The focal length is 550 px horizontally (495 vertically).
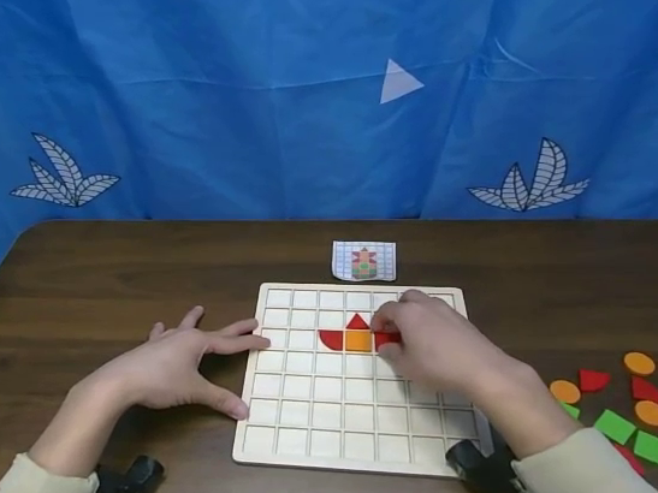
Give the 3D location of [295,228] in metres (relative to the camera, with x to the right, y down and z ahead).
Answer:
(-0.044, -0.026, 0.715)

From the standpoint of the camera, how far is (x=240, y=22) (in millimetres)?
506

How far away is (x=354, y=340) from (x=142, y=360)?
0.716 feet

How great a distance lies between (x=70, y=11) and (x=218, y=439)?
47.1cm

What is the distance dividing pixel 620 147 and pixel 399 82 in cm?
26.4

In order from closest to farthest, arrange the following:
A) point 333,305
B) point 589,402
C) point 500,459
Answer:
1. point 500,459
2. point 589,402
3. point 333,305

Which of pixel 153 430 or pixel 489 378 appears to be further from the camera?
pixel 153 430

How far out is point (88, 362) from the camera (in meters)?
0.557

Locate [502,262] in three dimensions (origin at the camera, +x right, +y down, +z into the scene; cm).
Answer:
(20.2, 2.0, 67.5)

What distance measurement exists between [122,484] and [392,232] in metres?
0.434

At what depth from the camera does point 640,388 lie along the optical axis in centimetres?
54.4

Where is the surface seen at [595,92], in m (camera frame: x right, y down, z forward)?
(0.271, -0.176, 0.592)

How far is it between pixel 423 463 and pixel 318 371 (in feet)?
0.431

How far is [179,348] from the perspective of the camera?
490 mm

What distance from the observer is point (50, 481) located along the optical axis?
383 millimetres

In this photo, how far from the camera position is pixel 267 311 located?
0.607 m

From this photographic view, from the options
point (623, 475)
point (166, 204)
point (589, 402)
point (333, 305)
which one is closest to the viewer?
point (623, 475)

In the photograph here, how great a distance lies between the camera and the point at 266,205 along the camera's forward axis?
2.320ft

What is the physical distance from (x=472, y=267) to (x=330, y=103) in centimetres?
26.6

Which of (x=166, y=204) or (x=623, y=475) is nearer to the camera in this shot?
(x=623, y=475)

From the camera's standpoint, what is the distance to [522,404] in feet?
1.391

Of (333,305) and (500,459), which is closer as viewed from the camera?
(500,459)

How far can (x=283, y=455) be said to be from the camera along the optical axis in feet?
1.609
